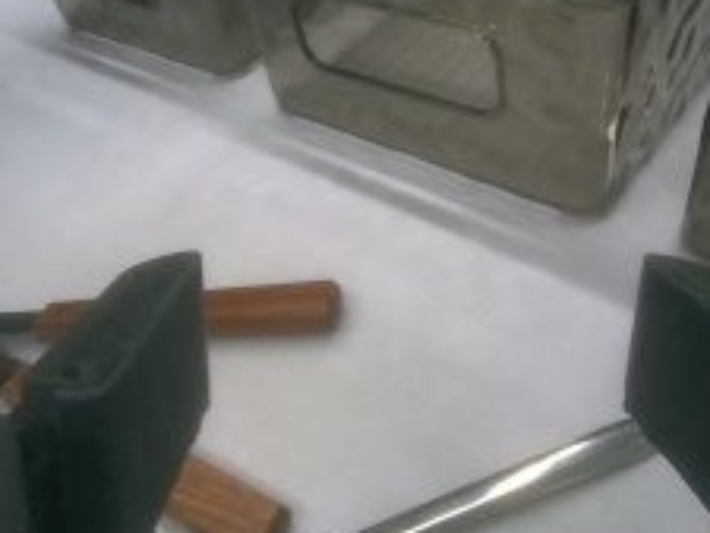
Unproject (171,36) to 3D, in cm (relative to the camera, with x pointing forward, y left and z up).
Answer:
(32.4, 8.7, 11.0)

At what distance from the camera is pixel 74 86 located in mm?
342

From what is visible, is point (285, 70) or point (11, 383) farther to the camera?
point (285, 70)

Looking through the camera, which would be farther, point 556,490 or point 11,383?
point 11,383

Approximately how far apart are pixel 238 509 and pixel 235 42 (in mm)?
217

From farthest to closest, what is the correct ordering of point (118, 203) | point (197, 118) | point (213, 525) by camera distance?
point (197, 118), point (118, 203), point (213, 525)

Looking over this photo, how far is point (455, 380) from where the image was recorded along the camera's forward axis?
0.191 meters

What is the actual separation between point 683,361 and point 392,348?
0.119 meters

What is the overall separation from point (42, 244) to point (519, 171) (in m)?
0.180

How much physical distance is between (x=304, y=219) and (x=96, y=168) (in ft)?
0.347

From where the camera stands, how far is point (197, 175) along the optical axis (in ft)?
0.902

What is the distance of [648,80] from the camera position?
7.79 inches

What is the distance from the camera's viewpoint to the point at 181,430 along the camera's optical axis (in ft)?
0.285

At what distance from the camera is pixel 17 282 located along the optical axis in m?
0.252

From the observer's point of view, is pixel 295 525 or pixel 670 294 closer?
pixel 670 294

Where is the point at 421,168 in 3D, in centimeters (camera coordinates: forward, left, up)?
(25.2, -2.4, 3.6)

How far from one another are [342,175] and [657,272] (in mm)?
176

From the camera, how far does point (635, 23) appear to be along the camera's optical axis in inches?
6.75

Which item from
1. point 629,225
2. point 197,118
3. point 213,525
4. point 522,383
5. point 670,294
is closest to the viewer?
point 670,294

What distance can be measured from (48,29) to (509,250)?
31.4cm

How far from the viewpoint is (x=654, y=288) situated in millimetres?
93

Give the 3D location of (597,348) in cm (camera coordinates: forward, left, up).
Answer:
(18.9, -6.7, -2.2)

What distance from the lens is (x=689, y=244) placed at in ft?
0.660
